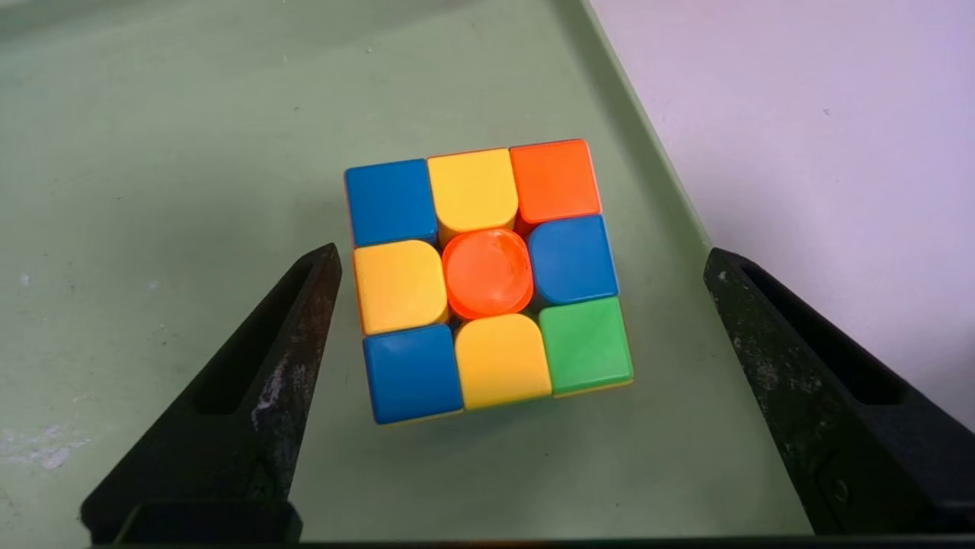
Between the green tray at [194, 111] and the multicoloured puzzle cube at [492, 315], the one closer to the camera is the multicoloured puzzle cube.
